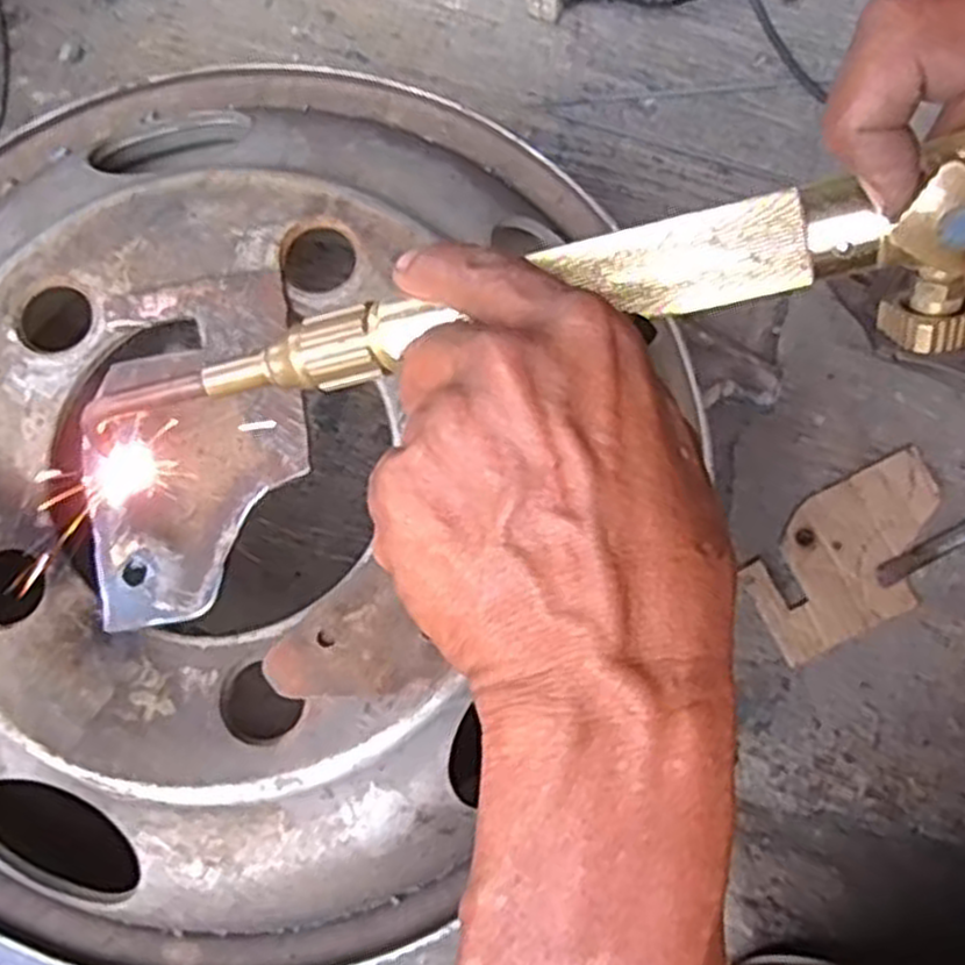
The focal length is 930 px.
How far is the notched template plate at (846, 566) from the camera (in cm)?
60.4
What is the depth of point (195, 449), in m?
0.389
